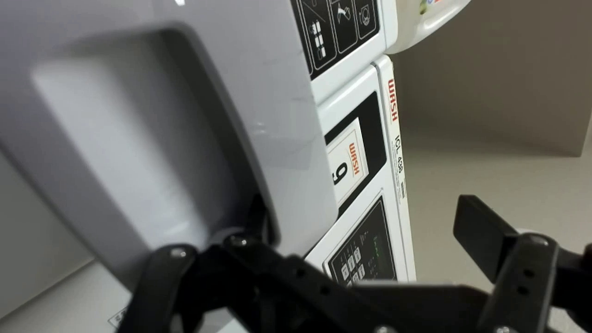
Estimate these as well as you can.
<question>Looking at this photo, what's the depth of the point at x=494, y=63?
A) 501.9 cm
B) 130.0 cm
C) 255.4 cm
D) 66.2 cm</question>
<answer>B</answer>
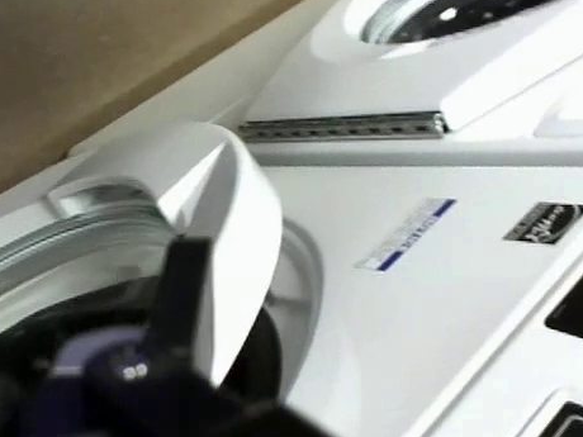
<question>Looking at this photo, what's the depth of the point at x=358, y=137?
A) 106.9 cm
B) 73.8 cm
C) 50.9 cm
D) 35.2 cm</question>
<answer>B</answer>
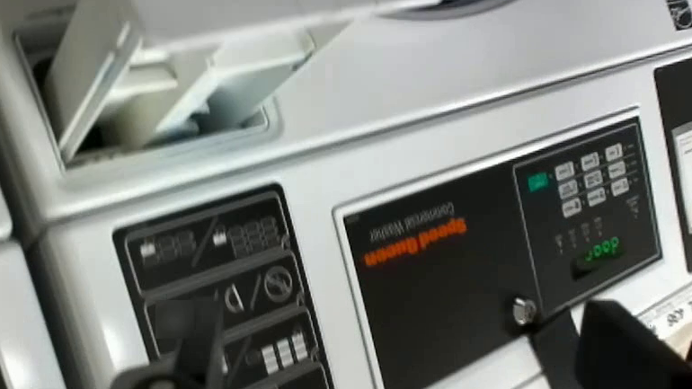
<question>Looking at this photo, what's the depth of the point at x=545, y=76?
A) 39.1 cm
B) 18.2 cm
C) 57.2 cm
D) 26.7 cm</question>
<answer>C</answer>
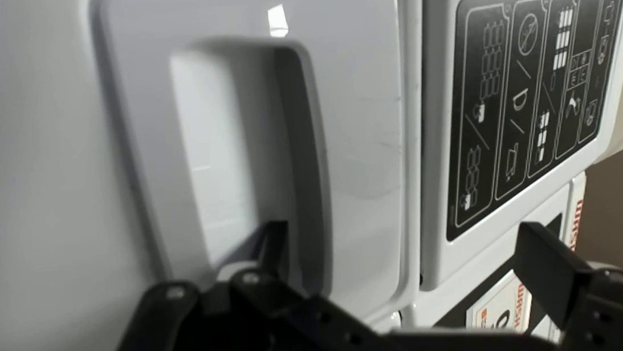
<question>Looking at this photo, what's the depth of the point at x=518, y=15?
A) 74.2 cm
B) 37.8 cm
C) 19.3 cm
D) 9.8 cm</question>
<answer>C</answer>
